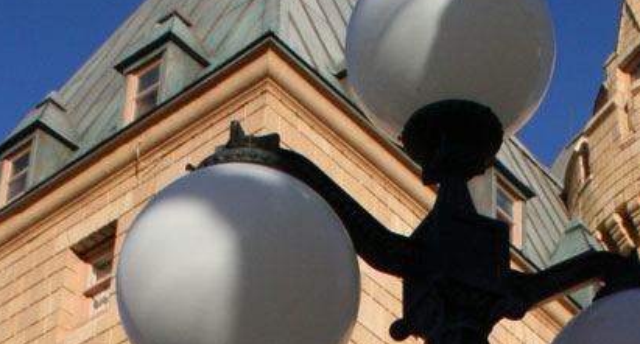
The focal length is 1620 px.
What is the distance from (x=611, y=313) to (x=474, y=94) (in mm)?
927

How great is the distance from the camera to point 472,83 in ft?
19.3

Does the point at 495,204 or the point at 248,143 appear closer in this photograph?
the point at 248,143

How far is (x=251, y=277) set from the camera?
5.02 m

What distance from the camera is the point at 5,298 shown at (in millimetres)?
22489

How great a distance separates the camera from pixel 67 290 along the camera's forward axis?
21376mm

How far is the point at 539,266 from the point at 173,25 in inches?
270

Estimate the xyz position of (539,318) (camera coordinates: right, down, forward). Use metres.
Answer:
(3.25, 2.17, 24.02)

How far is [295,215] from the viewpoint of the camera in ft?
16.9

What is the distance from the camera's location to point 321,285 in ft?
16.7

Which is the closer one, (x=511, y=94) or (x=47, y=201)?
(x=511, y=94)

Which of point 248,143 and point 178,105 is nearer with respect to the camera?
point 248,143

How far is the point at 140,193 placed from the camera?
21.1 meters

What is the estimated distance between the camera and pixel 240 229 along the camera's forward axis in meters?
5.07

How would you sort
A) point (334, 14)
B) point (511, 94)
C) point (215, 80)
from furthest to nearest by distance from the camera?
point (334, 14)
point (215, 80)
point (511, 94)

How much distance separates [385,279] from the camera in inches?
794

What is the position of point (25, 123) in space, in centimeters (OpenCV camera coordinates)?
(-441, -72, 2431)

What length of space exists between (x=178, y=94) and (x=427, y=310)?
52.2 feet

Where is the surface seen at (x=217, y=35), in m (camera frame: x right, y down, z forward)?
(-1.47, -1.96, 23.17)

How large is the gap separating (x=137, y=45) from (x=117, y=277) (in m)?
20.3

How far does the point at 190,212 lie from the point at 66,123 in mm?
19597

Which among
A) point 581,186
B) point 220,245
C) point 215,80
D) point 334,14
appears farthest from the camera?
point 581,186

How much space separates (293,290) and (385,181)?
16317mm
